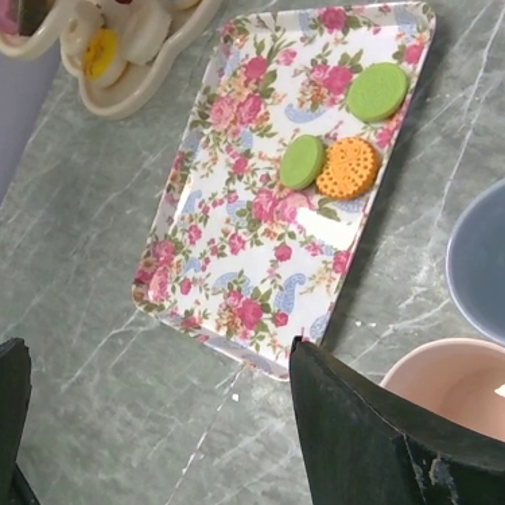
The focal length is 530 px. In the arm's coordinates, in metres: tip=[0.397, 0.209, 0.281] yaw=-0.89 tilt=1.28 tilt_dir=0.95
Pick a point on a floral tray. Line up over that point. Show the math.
Floral tray: pixel (247, 255)
Going straight down, the gripper lands at: (449, 406)
Offset right in the picture ≈ -0.143 m
Offset up in the picture ≈ 0.135 m
Picture right, in the arm's axes = (cos(yaw), sin(yaw)) = (cos(-0.89), sin(-0.89)) = (0.629, -0.777)
Picture up, in the arm's axes = (-sin(yaw), cos(yaw)) = (0.777, 0.629)
Move = offset right × picture right + offset up × picture up = -0.143 × (0.629, -0.777) + 0.135 × (0.777, 0.629) = (0.015, 0.196) m
Target = tip + move = (0.397, 0.209) + (0.015, 0.196) = (0.412, 0.405) m
Distance to move = √(0.015² + 0.196²) = 0.197 m
Lined up before moving (within 0.02 m)? 0.197 ≥ 0.02, so no
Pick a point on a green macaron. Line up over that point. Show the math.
Green macaron: pixel (379, 89)
Going straight down, the gripper lands at: (449, 406)
Offset right in the picture ≈ -0.011 m
Offset up in the picture ≈ 0.230 m
Picture right, in the arm's axes = (cos(yaw), sin(yaw)) = (cos(-0.89), sin(-0.89)) = (0.629, -0.777)
Picture up, in the arm's axes = (-sin(yaw), cos(yaw)) = (0.777, 0.629)
Move = offset right × picture right + offset up × picture up = -0.011 × (0.629, -0.777) + 0.230 × (0.777, 0.629) = (0.172, 0.153) m
Target = tip + move = (0.397, 0.209) + (0.172, 0.153) = (0.569, 0.362) m
Distance to move = √(0.172² + 0.153²) = 0.230 m
Lined up before moving (within 0.02 m)? 0.230 ≥ 0.02, so no
